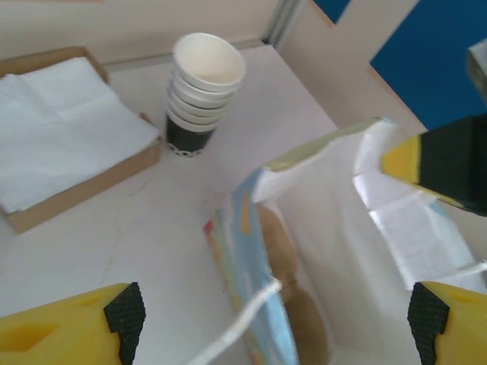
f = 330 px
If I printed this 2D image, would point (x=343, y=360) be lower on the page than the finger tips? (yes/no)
Yes
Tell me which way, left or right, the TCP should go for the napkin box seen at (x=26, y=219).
left
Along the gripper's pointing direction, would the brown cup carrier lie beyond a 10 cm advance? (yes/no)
Yes
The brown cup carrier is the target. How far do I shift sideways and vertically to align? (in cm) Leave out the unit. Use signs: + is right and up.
(+4.1, -27.6)
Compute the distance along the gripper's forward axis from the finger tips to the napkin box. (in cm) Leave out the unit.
25.6
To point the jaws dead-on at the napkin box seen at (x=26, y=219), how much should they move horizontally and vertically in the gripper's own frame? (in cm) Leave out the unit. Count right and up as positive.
(-28.9, -14.4)
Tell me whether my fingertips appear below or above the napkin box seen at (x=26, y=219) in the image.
Below
